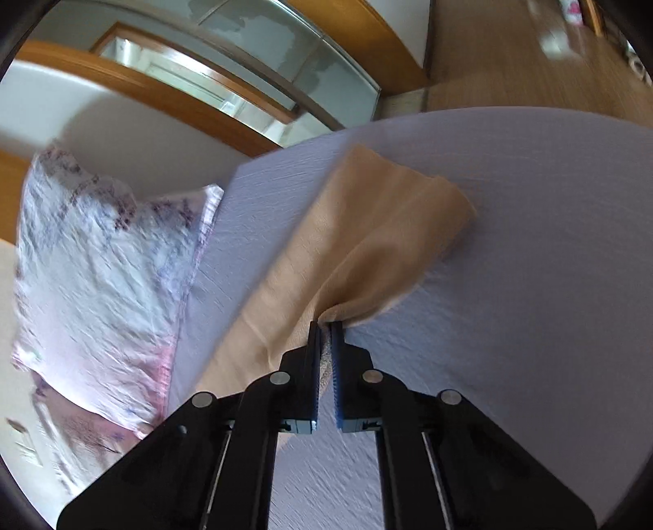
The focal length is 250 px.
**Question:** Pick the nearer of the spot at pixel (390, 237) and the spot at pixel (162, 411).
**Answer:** The spot at pixel (390, 237).

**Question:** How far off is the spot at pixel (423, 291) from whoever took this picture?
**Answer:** 117 millimeters.

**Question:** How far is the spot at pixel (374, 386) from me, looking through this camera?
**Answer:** 70 millimeters.

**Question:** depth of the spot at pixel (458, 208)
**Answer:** 108 millimeters.

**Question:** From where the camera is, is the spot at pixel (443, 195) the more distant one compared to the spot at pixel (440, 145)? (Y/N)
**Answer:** N.

